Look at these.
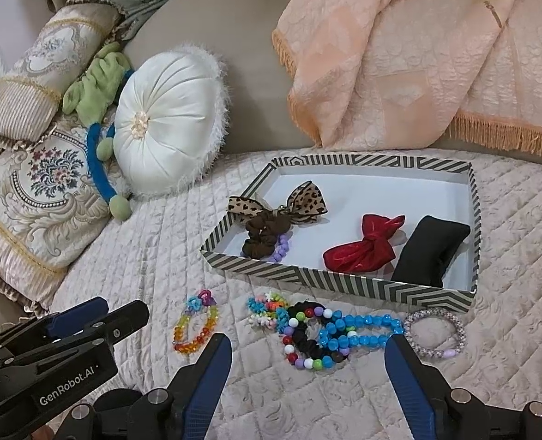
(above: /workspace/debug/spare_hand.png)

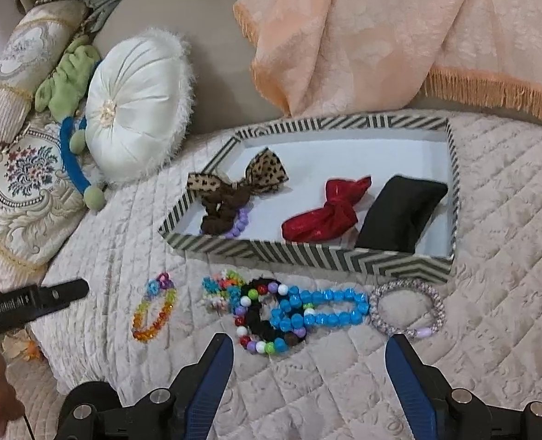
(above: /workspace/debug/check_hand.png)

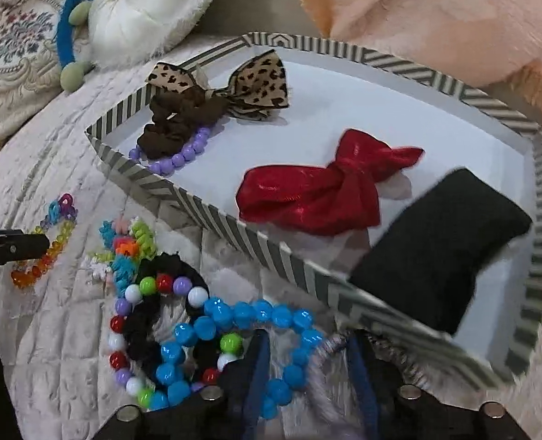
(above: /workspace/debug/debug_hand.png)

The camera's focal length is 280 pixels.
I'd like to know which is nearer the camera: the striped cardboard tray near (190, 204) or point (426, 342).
Point (426, 342).
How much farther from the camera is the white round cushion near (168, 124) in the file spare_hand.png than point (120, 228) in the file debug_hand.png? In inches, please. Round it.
16 inches.
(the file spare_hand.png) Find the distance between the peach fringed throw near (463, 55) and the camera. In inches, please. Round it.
12 inches.
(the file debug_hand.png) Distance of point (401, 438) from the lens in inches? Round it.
2 inches.
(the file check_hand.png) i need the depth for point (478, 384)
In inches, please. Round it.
5 inches.
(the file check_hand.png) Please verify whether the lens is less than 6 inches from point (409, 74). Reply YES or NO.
NO.
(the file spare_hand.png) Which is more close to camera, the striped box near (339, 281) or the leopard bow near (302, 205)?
The striped box.
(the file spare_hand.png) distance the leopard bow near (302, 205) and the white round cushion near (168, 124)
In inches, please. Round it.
15 inches.
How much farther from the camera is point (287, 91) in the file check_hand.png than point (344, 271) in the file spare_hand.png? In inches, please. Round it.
8 inches.
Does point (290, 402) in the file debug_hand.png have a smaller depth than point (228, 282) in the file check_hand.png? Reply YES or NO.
YES.
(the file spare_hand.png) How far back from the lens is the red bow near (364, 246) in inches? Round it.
12 inches.
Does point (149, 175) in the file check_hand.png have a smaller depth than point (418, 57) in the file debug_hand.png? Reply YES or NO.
NO.
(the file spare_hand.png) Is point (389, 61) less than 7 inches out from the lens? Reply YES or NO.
NO.
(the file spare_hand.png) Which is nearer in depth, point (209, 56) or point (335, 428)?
Point (335, 428).
